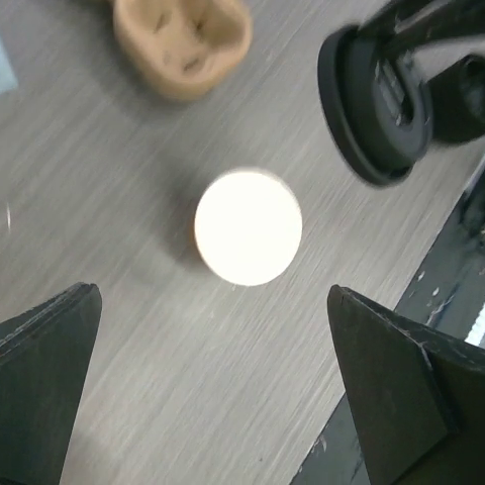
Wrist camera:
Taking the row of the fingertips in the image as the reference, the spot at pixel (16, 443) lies below it.
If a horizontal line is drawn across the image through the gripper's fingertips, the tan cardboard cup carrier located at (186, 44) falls above it.
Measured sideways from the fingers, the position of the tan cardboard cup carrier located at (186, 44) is 2.8 centimeters to the left.
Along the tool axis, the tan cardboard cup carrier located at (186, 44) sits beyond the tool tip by 30.5 centimeters.
